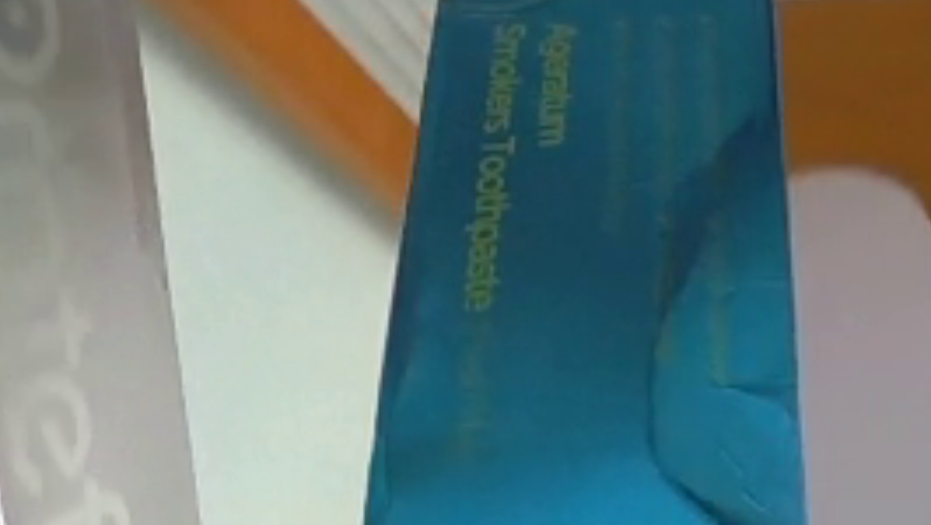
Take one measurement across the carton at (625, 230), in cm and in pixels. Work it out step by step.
Physical span ~ 3.8 cm
Edge pixels: (409, 209), (788, 247)
Apparent span = sqrt((788 - 409)**2 + (247 - 209)**2) = 381 px
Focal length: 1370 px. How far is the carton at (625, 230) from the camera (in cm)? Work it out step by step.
Depth = focal length * physical span / apparent span = 1370 * 3.8 / 381 = 13.7 cm
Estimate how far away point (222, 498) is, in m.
0.279
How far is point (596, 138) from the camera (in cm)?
14.2
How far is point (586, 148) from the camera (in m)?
0.141
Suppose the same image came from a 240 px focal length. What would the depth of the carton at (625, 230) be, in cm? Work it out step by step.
Depth = focal length * physical span / apparent span = 240 * 3.8 / 381 = 2.4 cm
